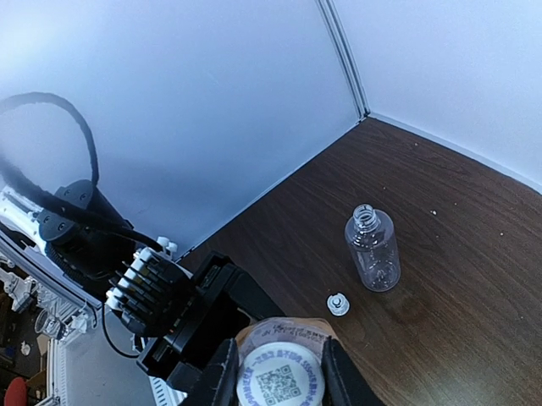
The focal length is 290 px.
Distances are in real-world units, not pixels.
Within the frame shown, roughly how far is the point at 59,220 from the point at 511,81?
634 millimetres

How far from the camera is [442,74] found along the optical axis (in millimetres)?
487

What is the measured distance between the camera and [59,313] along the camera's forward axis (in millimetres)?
731

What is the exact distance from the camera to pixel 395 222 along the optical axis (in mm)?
514

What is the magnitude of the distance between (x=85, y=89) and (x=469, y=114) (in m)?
0.79

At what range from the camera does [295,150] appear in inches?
31.06

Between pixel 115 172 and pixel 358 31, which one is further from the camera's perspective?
pixel 358 31

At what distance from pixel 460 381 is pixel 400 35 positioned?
650 mm

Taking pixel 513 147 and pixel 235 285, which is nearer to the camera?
pixel 235 285

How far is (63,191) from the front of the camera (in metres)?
0.18

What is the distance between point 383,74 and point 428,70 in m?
0.15

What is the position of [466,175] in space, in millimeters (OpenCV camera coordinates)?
(393, -53, 501)

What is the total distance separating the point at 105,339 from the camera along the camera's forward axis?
601mm

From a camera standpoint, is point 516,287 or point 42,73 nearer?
point 516,287

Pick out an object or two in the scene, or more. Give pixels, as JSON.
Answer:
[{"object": "clear bottle", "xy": [373, 249]}]

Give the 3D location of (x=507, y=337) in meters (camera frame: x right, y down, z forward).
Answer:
(0.334, 0.195, 0.286)

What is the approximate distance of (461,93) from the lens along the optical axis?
18.63 inches

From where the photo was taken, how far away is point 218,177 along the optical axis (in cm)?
70.7
